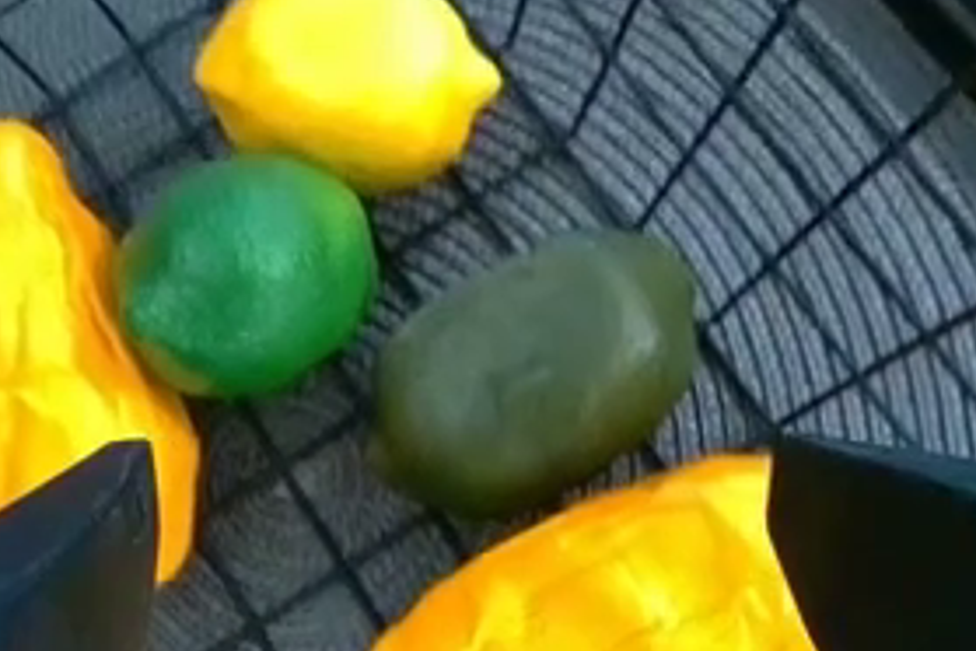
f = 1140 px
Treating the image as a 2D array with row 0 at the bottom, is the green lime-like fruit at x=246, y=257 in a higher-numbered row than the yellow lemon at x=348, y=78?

no

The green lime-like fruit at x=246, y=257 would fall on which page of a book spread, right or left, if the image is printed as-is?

left

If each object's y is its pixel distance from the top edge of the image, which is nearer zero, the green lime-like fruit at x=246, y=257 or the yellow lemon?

the yellow lemon

